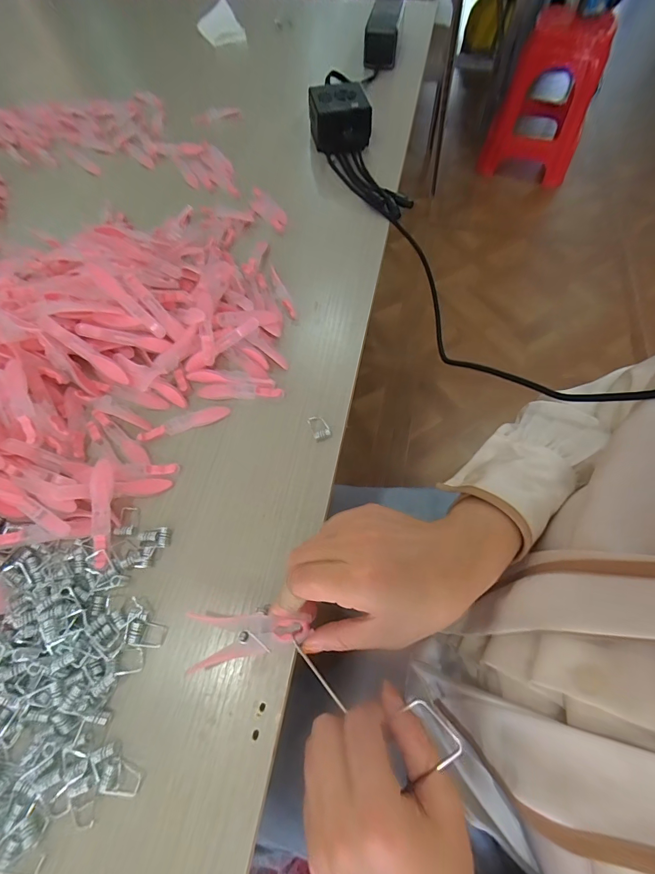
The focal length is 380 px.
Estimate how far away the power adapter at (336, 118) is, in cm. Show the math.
Endpoints: (339, 82), (339, 154)
Actual span: about 10.5 cm
Apparent span = 154 - 82 = 72 px
Depth = focal length * actual span / apparent span = 380 * 10.5 / 72 = 55.4 cm
